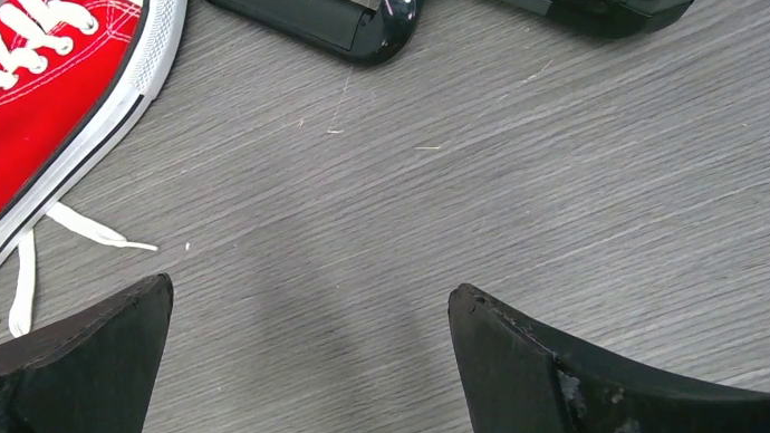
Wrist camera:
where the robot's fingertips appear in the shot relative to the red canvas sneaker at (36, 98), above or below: Below.
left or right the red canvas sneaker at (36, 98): Left.
